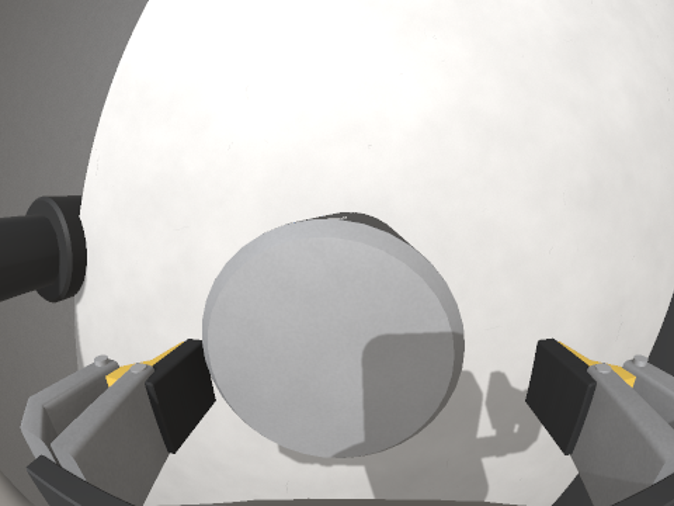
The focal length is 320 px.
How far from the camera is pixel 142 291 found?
0.203m

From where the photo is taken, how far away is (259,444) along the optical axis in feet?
0.698

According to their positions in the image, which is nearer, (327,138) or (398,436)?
(398,436)

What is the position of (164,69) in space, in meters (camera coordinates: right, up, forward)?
(-0.124, 0.129, 0.178)

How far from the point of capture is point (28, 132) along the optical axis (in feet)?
3.382

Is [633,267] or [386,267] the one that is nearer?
[386,267]

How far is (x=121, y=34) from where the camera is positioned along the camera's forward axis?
0.921 meters

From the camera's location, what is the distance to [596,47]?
5.69 inches

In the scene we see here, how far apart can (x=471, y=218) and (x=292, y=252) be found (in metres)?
0.135

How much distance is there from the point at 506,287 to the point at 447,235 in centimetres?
5.2

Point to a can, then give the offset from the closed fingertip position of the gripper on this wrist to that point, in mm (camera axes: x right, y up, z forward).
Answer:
(333, 336), offset (-11, 18, -12)

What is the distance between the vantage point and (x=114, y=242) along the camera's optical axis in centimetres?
20.0

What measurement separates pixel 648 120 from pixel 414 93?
19.7cm

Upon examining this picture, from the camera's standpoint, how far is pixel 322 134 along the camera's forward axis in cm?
17.6

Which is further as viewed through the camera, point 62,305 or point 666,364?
point 62,305

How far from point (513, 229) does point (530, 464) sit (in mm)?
207

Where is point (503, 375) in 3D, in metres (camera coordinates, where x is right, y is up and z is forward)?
(0.113, -0.085, 0.187)

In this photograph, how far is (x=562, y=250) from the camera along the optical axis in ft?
0.561
